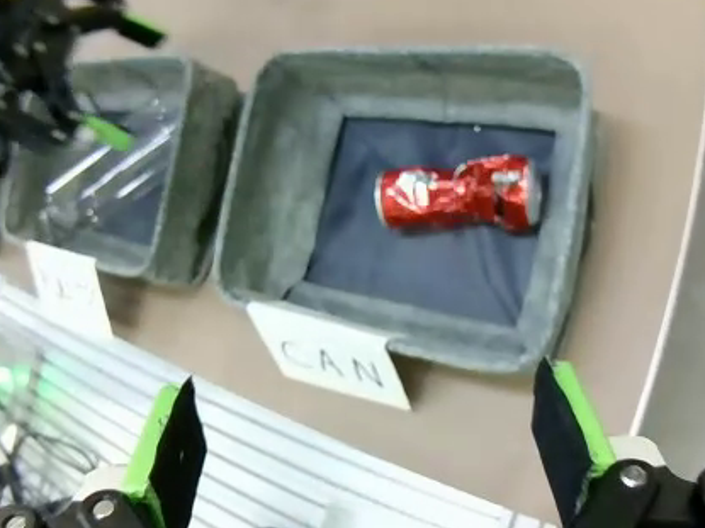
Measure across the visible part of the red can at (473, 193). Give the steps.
Real size ≈ 13.0 cm
Endpoints: (376, 193), (541, 193)
Apparent size = 541 − 376 = 165 px
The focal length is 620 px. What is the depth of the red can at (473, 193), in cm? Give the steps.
Depth = focal length × real size / apparent size = 620 × 13.0 / 165 = 48.8 cm
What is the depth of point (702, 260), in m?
1.17
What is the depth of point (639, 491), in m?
0.09
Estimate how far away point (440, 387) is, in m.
0.49
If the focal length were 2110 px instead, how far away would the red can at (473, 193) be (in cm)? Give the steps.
Depth = focal length × real size / apparent size = 2110 × 13.0 / 165 = 166.2 cm
